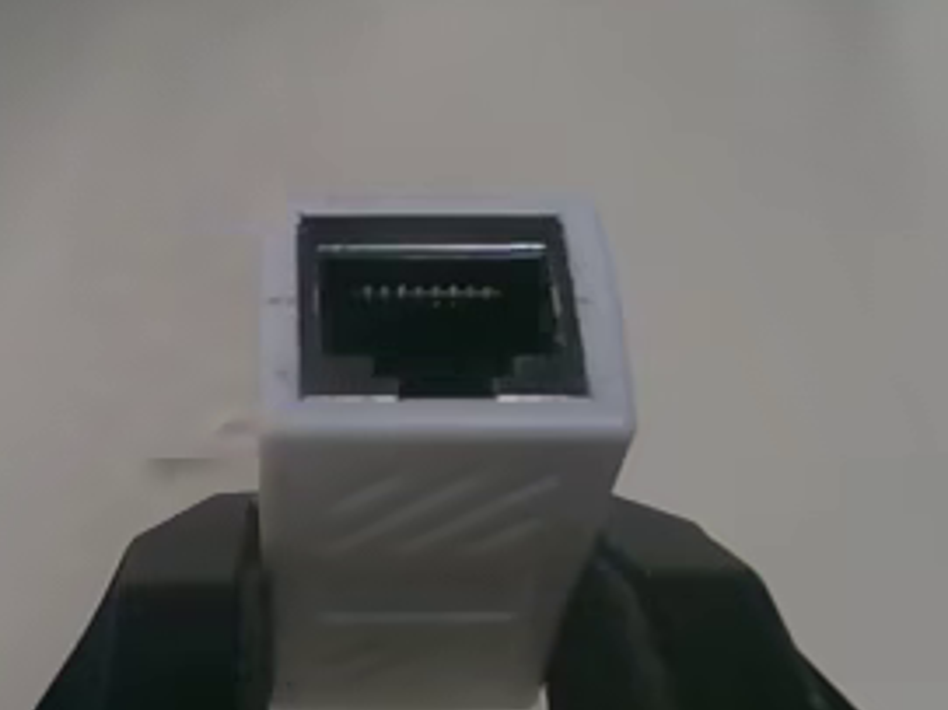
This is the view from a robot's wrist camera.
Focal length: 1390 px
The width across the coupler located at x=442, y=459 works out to 2 cm.
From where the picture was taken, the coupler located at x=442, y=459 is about 8 cm away.
